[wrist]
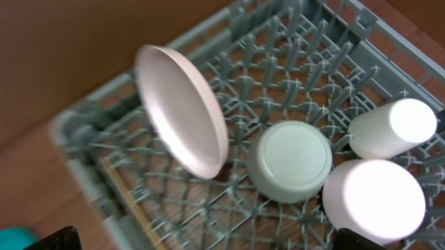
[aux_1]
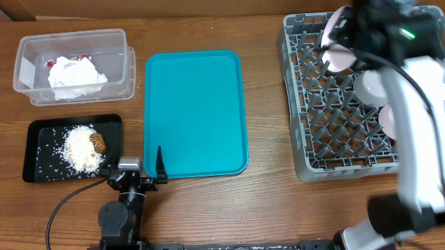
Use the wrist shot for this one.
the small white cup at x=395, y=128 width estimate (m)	0.06
